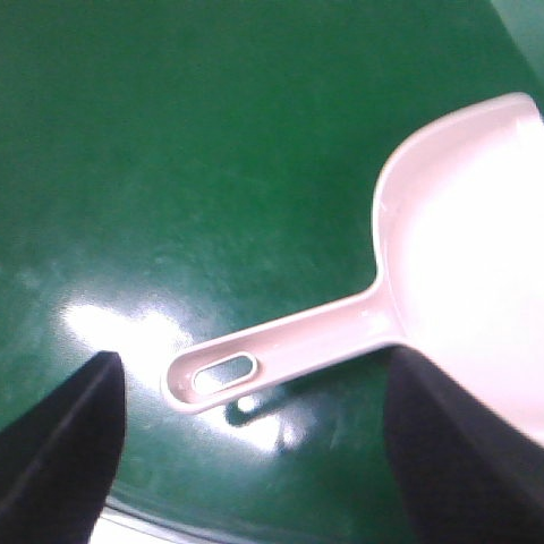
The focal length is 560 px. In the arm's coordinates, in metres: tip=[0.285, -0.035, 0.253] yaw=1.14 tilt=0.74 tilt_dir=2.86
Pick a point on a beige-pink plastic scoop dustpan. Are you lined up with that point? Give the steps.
Beige-pink plastic scoop dustpan: pixel (502, 261)
Spot straight below the gripper: (301, 429)
Gap right in the image ≈ 0.130 m
Gap up in the image ≈ 0.104 m
Image right, in the arm's axes = (cos(yaw), sin(yaw)) = (cos(1.14), sin(1.14)) = (0.418, 0.909)
Image up, in the arm's axes = (-sin(yaw), cos(yaw)) = (-0.909, 0.418)
Move = gap right × image right + gap up × image up = 0.130 × (0.418, 0.909) + 0.104 × (-0.909, 0.418) = (-0.040, 0.162) m
Goal = tip + move = (0.285, -0.035) + (-0.040, 0.162) = (0.245, 0.127) m
Length of the move = √((-0.040)² + 0.162²) = 0.167 m
Lined up (within 0.02 m)? 0.167 ≥ 0.02, so no
